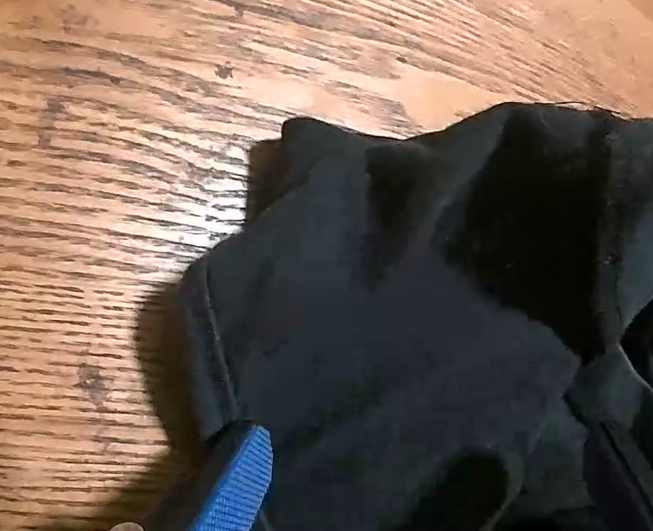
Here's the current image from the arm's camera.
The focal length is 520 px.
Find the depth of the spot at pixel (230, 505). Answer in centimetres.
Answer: 9.4 centimetres.
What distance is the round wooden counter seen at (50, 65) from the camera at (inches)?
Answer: 4.9 inches.
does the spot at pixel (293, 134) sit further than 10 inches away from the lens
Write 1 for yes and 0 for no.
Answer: 0
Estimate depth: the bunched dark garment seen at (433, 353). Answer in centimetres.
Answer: 15.4 centimetres.
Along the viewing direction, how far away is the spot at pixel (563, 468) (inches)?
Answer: 6.4 inches.
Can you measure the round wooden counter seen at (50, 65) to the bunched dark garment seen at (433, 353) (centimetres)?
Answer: 14.1 centimetres.
